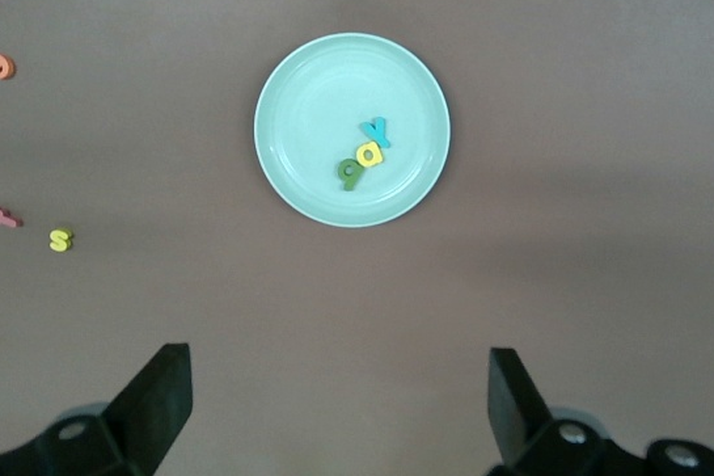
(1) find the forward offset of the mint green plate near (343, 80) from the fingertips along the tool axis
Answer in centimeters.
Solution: 37.6 cm.
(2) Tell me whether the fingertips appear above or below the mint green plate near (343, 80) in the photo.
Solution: Below.
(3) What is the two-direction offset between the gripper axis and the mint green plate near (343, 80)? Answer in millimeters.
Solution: Left 21 mm and up 113 mm.
